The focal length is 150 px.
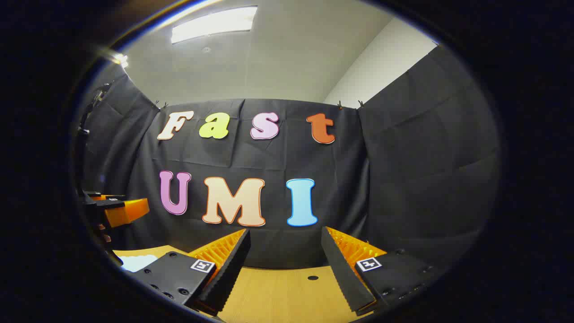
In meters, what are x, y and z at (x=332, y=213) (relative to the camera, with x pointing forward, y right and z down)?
(0.781, 0.272, 0.328)

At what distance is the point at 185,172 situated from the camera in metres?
0.715

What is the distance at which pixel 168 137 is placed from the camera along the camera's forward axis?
31.47 inches

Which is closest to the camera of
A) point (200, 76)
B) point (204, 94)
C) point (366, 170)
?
point (366, 170)

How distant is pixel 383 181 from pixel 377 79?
50.47 inches

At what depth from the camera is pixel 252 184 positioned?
0.797 metres

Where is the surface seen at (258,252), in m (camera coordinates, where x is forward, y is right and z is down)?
(0.657, -0.159, 0.554)

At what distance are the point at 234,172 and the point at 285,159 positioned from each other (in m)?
0.324

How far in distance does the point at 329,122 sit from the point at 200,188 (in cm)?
104.0

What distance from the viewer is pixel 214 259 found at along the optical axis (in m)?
0.077

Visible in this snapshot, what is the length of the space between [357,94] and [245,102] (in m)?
1.353

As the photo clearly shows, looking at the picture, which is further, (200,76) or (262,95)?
(262,95)

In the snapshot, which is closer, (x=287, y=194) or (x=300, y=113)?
(x=287, y=194)

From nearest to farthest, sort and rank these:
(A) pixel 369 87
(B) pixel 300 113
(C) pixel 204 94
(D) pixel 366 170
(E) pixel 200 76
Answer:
(D) pixel 366 170 < (B) pixel 300 113 < (A) pixel 369 87 < (E) pixel 200 76 < (C) pixel 204 94

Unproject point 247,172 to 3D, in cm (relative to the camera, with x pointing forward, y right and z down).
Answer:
(81.6, -22.9, 5.1)

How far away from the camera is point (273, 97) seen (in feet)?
8.005

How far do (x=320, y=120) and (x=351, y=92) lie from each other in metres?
1.081

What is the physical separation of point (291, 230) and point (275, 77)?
2.385 metres

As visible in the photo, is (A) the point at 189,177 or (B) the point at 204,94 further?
(B) the point at 204,94

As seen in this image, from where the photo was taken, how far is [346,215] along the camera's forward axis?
0.800 m

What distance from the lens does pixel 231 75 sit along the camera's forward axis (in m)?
1.771

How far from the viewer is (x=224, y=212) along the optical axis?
70.5cm

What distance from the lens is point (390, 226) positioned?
24.29 inches
